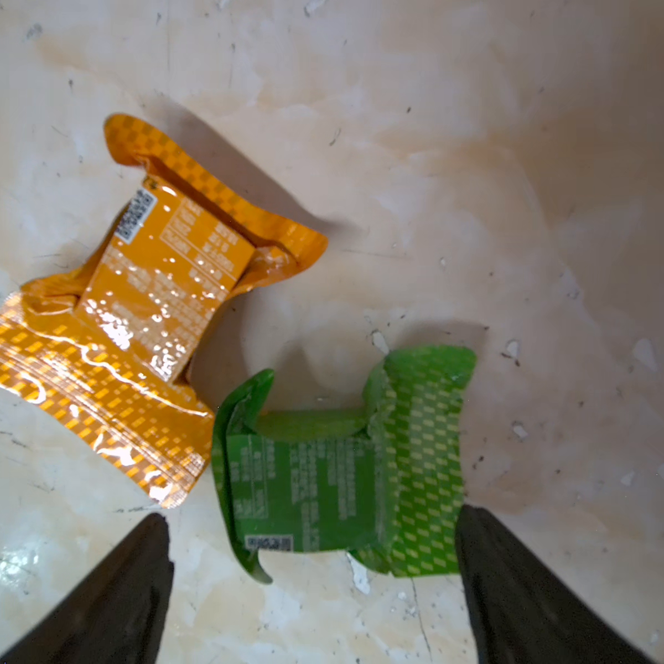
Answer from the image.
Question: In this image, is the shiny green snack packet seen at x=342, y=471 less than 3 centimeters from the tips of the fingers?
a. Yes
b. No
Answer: a

